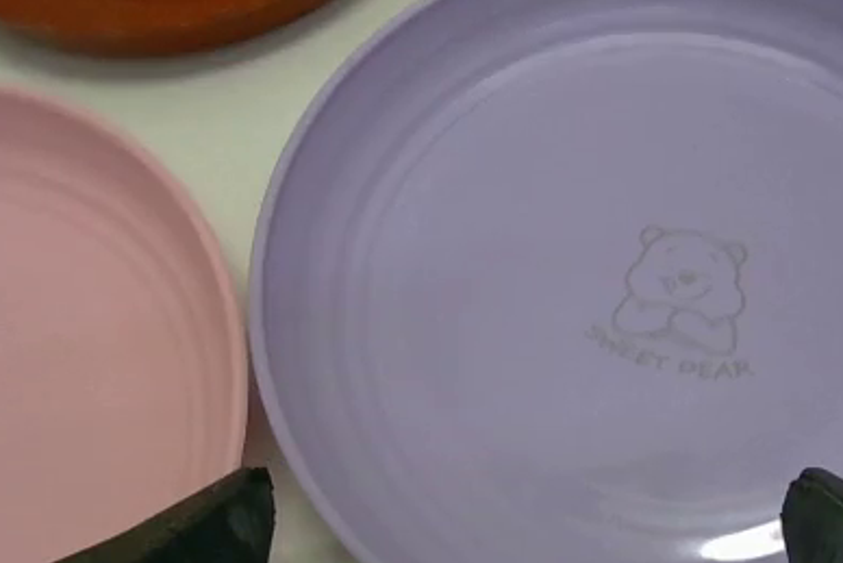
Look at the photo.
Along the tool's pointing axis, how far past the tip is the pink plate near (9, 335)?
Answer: 2.5 inches
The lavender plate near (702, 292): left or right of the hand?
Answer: right
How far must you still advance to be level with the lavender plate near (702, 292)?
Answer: 2.9 inches
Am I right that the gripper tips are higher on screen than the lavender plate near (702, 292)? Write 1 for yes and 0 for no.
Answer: 0
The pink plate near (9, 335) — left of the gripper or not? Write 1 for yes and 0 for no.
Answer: 1
